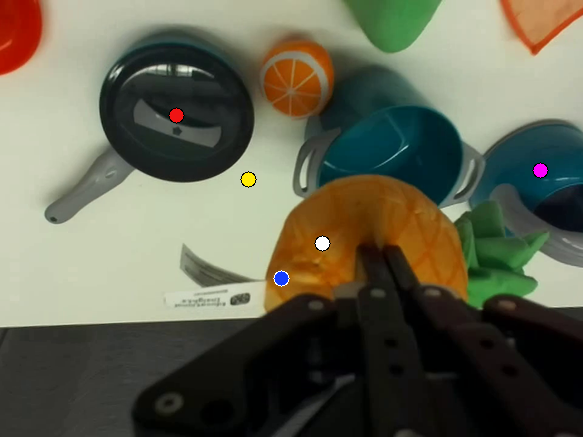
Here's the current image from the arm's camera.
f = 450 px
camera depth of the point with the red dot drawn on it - 0.336 m
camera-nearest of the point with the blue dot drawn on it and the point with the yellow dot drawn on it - The point with the blue dot drawn on it
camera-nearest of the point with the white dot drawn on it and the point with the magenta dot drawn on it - The point with the white dot drawn on it
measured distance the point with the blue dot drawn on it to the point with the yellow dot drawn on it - 0.258 m
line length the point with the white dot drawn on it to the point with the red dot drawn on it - 0.212 m
